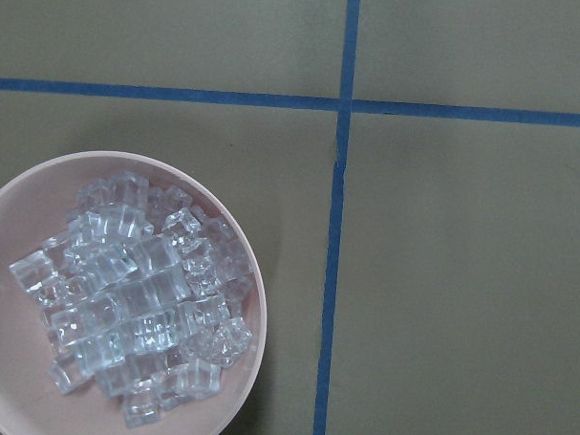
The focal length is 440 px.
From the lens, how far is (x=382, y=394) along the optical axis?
0.360 metres

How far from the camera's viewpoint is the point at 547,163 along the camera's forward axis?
0.347 metres

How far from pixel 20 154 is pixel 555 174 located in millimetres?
439

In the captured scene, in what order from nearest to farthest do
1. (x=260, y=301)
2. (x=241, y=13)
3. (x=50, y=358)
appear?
(x=260, y=301)
(x=50, y=358)
(x=241, y=13)

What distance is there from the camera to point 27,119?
1.229 ft

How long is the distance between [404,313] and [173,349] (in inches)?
7.15

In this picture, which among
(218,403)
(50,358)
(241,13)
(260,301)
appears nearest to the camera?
(260,301)

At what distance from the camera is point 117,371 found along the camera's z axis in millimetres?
316

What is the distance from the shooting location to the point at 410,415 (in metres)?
0.359

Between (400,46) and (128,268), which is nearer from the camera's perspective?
(128,268)

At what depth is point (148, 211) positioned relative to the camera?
1.031 feet

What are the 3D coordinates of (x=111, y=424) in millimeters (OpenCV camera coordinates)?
(-129, 149, 320)

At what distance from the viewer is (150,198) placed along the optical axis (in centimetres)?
31.5

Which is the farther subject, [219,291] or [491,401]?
[491,401]

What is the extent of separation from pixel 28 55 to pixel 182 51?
13.2 cm

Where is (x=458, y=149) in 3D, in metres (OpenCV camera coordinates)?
(0.134, -0.054, 0.351)

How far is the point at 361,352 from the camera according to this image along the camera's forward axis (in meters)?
0.360

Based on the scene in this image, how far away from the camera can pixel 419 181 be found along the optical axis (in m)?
0.354

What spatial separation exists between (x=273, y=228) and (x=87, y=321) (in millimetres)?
154

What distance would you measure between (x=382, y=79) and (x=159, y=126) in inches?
7.34

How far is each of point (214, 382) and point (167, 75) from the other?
0.245 meters

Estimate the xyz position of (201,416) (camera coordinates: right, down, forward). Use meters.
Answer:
(-0.061, 0.137, 0.304)

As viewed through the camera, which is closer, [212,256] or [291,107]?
[212,256]
